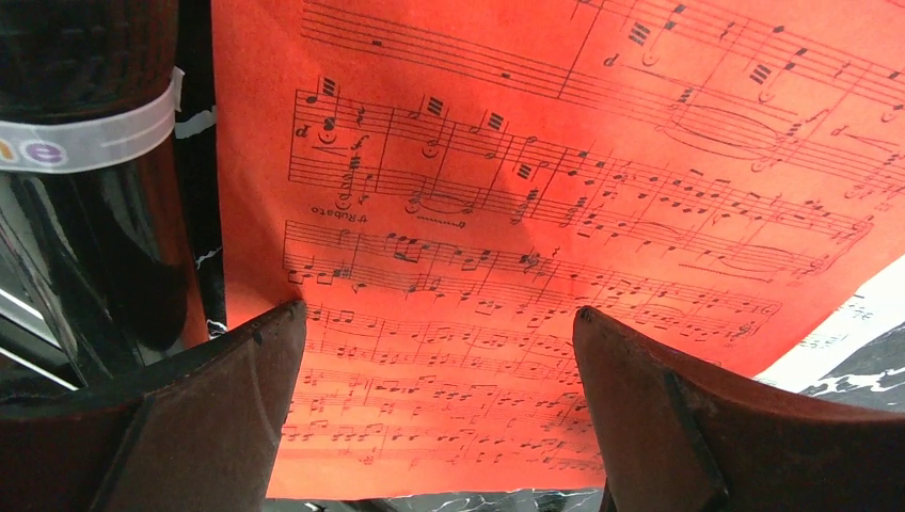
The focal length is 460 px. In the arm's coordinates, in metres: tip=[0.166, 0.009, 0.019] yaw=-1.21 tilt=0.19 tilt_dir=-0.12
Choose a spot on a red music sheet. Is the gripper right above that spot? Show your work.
Red music sheet: pixel (507, 160)
Spot straight below the gripper: (435, 304)
Gap right in the picture: about 0.019 m
Gap up in the picture: about 0.053 m
Picture right, in the arm's axes = (cos(yaw), sin(yaw)) = (cos(-1.21), sin(-1.21)) = (0.353, -0.936)
Picture up, in the arm's axes = (-sin(yaw), cos(yaw)) = (0.936, 0.353)
Move = gap right * picture right + gap up * picture up = 0.019 * (0.353, -0.936) + 0.053 * (0.936, 0.353) = (0.056, 0.001) m
Target = tip + move = (0.166, 0.009) + (0.056, 0.001) = (0.222, 0.010) m
Distance to move = sqrt(0.056^2 + 0.001^2) = 0.056 m
Lined up (within 0.02 m)? 0.056 >= 0.02, so no
